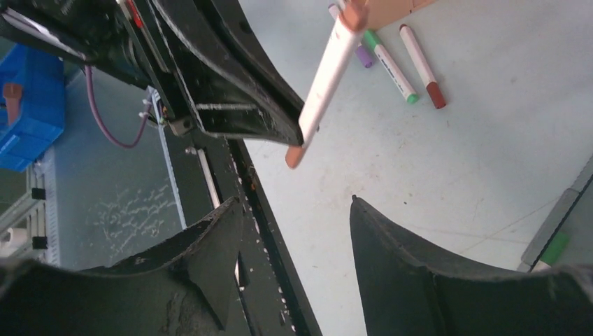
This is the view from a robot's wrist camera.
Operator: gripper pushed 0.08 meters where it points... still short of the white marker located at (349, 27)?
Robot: No.
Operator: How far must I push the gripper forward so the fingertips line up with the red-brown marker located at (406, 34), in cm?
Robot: 28.1 centimeters.
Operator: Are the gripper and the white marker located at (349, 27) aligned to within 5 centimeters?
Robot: No.
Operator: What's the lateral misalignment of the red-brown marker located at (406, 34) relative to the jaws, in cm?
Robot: Right 13.6 centimeters.
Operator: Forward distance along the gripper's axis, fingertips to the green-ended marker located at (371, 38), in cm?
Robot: 29.8 centimeters.
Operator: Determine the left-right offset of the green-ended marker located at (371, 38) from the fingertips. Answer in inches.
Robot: Right 3.8 inches.
